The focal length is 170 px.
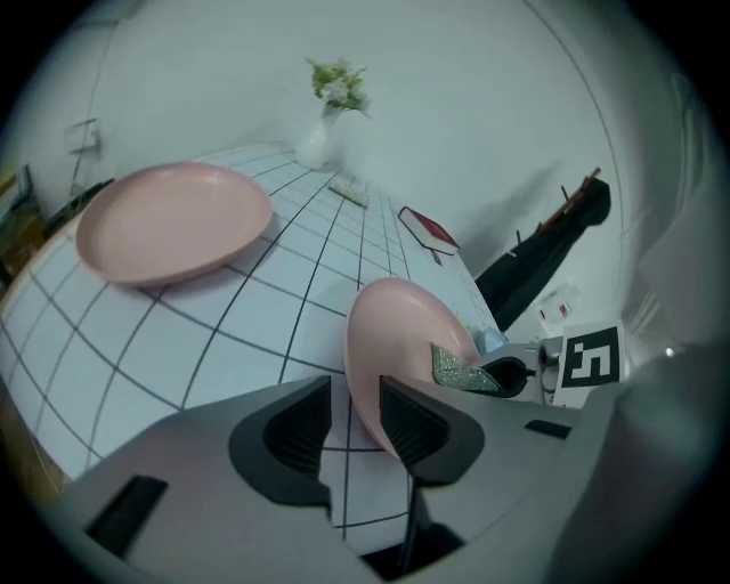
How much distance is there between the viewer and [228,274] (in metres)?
0.152

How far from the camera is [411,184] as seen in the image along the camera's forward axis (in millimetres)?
734

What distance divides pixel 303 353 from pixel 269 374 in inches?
1.43

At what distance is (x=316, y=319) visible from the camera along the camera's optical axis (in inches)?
7.05

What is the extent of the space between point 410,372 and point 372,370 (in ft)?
0.186

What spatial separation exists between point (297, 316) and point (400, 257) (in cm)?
29.0

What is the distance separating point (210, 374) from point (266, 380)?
0.044m

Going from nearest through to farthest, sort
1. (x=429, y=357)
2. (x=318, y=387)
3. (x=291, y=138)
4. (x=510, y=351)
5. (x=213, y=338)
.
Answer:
(x=318, y=387), (x=213, y=338), (x=510, y=351), (x=429, y=357), (x=291, y=138)

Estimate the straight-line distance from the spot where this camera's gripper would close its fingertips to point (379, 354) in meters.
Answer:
0.076

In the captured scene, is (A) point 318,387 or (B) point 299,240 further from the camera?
(B) point 299,240

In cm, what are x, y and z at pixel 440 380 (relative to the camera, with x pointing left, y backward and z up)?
(-10.1, -19.0, -11.0)

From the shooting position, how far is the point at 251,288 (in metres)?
0.159

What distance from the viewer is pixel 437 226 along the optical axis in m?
0.678

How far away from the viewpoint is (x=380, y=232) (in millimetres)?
417

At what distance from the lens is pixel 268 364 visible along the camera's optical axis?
0.128 metres

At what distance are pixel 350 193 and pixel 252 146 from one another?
0.363 metres

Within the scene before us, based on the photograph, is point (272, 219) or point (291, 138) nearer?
point (272, 219)

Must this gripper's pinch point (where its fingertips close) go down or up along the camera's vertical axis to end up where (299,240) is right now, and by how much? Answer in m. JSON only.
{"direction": "up", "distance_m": 0.132}

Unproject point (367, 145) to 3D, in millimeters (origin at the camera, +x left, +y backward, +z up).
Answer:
(-36, -623, 653)

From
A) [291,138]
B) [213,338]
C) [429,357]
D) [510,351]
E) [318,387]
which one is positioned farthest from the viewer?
[291,138]

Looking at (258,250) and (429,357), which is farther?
(429,357)

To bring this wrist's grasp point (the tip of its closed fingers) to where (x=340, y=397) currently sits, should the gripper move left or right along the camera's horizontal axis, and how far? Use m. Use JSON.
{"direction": "left", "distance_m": 0.025}

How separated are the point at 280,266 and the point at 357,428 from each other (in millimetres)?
190

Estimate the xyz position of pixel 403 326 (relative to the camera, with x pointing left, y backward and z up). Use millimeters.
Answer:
(-61, -234, -47)

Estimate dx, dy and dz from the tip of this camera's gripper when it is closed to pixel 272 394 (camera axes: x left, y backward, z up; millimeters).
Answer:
(51, 38, 4)

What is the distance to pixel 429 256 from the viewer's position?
513 mm

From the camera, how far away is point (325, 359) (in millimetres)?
157
